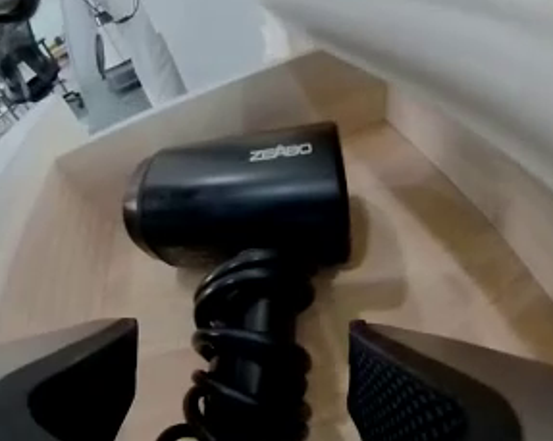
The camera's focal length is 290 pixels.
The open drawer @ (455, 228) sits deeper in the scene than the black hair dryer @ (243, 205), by 3 centimeters.
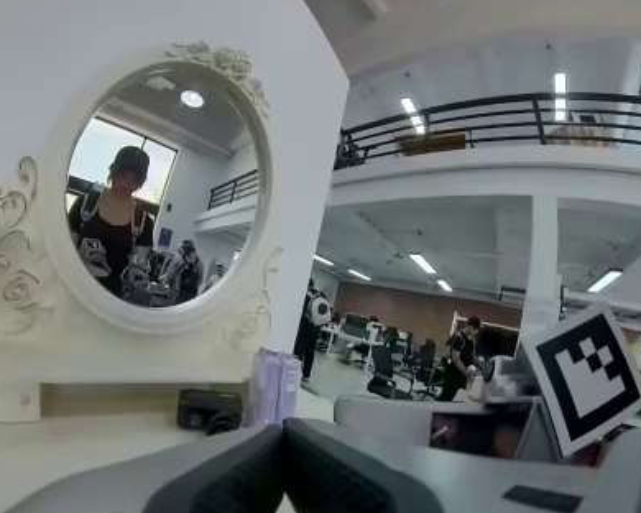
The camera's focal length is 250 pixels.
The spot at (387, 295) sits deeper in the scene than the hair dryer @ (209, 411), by 520 centimeters.
